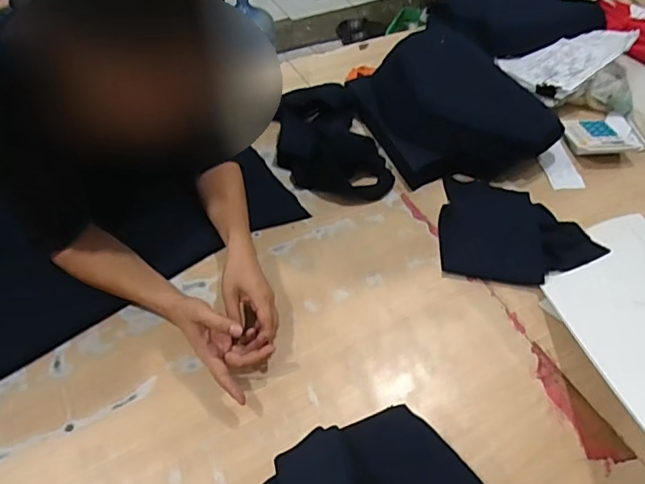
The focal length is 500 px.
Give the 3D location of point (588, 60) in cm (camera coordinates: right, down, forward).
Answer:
(61.6, -42.1, 113.8)

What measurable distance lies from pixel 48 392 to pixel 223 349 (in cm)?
24.4

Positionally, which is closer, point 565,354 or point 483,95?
point 565,354

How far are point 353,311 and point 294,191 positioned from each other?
277mm

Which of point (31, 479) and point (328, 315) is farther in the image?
point (328, 315)

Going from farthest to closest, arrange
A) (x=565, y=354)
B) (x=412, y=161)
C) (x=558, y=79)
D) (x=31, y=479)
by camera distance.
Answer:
1. (x=558, y=79)
2. (x=412, y=161)
3. (x=565, y=354)
4. (x=31, y=479)

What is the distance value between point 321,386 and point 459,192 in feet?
1.524

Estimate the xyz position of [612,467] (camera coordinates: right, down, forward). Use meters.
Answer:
(0.378, 0.294, 0.641)

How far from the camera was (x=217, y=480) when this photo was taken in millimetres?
638

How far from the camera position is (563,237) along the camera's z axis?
2.879ft

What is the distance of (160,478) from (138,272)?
0.289m

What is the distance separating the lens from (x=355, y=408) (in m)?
0.692

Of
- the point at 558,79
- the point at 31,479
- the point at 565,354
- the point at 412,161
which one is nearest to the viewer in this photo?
the point at 31,479

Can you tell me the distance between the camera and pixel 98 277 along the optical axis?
0.751 metres

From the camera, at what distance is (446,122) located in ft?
3.381

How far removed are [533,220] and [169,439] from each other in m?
0.702

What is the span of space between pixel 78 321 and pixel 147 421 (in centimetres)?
24.4

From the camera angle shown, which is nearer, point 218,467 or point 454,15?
point 218,467

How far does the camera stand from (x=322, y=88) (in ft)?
3.348

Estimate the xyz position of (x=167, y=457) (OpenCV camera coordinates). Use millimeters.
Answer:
(-196, 273, 651)

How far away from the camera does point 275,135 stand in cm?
101.3

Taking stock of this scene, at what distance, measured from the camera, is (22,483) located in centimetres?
63.9

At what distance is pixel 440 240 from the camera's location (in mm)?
879
